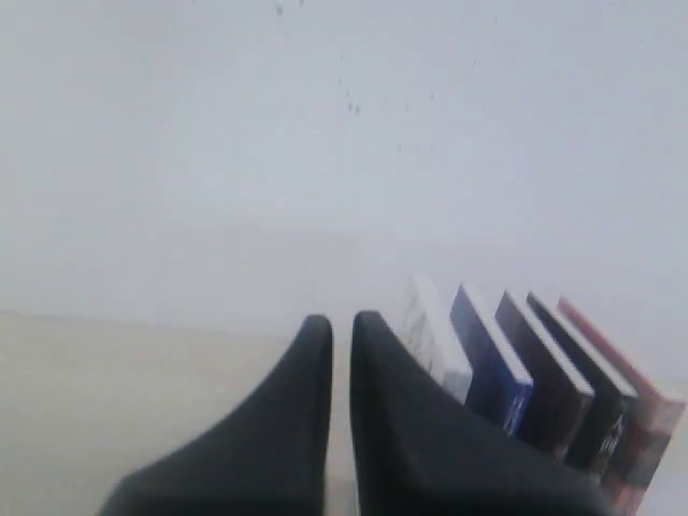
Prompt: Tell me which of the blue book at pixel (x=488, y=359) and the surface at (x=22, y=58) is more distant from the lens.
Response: the surface at (x=22, y=58)

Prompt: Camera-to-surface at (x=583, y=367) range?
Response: roughly 0.357m

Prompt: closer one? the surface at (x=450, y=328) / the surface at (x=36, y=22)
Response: the surface at (x=450, y=328)

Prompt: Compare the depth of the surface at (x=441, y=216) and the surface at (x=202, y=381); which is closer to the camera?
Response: the surface at (x=202, y=381)

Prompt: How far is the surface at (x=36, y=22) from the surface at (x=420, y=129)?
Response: roughly 0.450m

